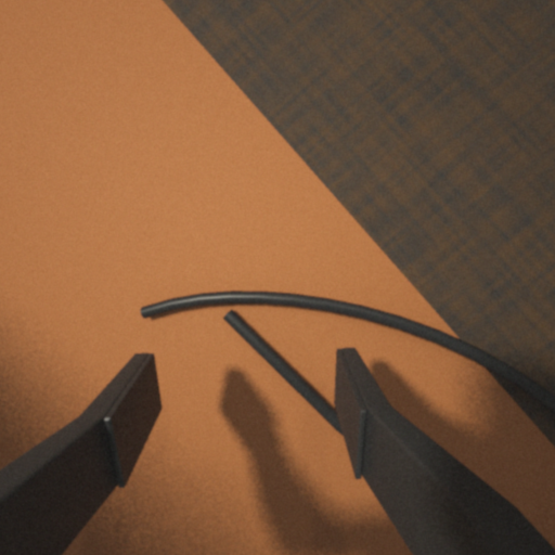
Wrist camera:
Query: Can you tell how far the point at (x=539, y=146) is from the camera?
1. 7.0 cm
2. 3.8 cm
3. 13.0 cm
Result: 3
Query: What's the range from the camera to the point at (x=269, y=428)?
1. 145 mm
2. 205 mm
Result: 1
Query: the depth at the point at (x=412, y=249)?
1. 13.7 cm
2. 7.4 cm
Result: 1
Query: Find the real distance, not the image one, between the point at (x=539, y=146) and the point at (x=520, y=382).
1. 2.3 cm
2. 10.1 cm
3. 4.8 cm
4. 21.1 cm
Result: 2
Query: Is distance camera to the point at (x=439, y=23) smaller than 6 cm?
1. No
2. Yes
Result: 1
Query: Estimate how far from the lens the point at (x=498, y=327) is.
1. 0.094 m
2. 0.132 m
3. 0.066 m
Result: 2
